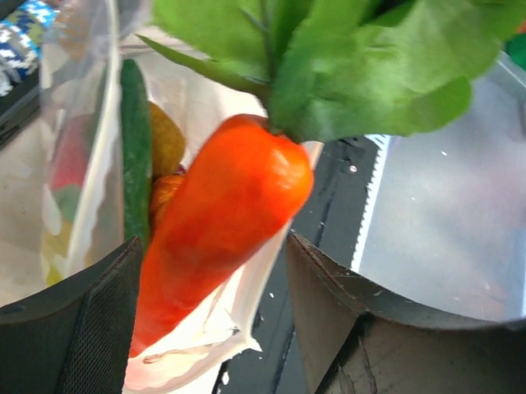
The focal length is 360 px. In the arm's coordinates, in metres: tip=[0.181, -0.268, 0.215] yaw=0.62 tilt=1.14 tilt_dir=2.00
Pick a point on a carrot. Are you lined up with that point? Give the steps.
Carrot: pixel (245, 188)
Going straight down, the gripper lands at: (216, 243)
Offset right in the image ≈ -0.007 m (measured parallel to the ground, though from here the point appears right of the landing spot)
Offset up in the image ≈ 0.013 m
Image right, in the arm's axes = (cos(yaw), sin(yaw)) = (cos(0.62), sin(0.62)) = (0.814, 0.581)
Image up, in the arm's axes = (-sin(yaw), cos(yaw)) = (-0.581, 0.814)
Move = offset right × image right + offset up × image up = -0.007 × (0.814, 0.581) + 0.013 × (-0.581, 0.814) = (-0.013, 0.007) m
Target = tip + move = (0.181, -0.268) + (-0.013, 0.007) = (0.168, -0.261) m
Length of the move = √((-0.013)² + 0.007²) = 0.015 m
Lined up (within 0.02 m)? 0.015 < 0.02, so yes
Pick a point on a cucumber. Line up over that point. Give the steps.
Cucumber: pixel (136, 123)
Going straight down, the gripper lands at: (216, 243)
Offset right in the image ≈ -0.023 m
Offset up in the image ≈ 0.085 m
Image right, in the arm's axes = (cos(yaw), sin(yaw)) = (cos(0.62), sin(0.62)) = (0.814, 0.581)
Image up, in the arm's axes = (-sin(yaw), cos(yaw)) = (-0.581, 0.814)
Move = offset right × image right + offset up × image up = -0.023 × (0.814, 0.581) + 0.085 × (-0.581, 0.814) = (-0.068, 0.056) m
Target = tip + move = (0.181, -0.268) + (-0.068, 0.056) = (0.113, -0.212) m
Length of the move = √((-0.068)² + 0.056²) = 0.088 m
Lined up already (within 0.02 m)? 0.088 ≥ 0.02, so no
